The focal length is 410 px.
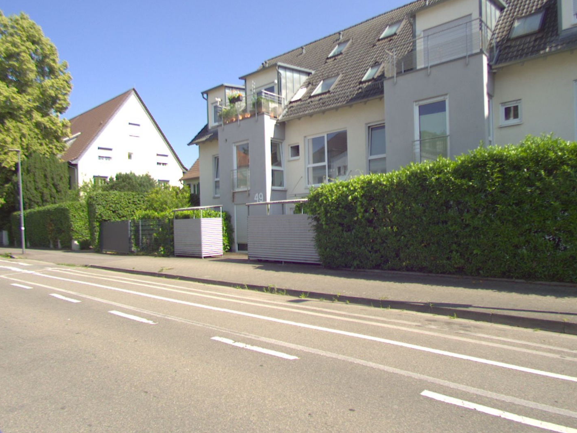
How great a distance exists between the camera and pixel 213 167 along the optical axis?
78.3ft

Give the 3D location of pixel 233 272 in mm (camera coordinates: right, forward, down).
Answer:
(-1725, 12998, 1720)

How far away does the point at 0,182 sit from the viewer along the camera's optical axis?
3240 centimetres

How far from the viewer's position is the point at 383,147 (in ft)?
54.1

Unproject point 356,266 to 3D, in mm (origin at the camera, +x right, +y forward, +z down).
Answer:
(1844, 10982, 1320)

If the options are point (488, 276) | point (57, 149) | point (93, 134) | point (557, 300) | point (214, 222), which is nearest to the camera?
point (557, 300)

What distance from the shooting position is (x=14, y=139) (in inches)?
1269

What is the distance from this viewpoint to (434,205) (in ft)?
30.4

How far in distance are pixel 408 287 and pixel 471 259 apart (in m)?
2.26

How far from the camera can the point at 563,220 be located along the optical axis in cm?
771

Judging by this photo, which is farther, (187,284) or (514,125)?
(514,125)

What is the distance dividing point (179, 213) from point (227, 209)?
7.74ft

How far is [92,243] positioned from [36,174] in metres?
12.7

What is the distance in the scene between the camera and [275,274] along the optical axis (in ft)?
39.4

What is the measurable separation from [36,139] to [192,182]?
41.9 feet

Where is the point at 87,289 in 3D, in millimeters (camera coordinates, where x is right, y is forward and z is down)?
(-5112, 10568, 1823)

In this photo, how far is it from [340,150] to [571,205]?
14.3 m

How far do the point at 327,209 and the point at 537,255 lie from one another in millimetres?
5129

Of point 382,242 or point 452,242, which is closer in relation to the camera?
point 452,242

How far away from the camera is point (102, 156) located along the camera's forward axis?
4088 cm

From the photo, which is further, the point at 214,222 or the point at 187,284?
the point at 214,222

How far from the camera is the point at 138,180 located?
43.6 meters

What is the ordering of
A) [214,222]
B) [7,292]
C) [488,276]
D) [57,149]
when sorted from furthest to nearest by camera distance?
[57,149], [214,222], [7,292], [488,276]
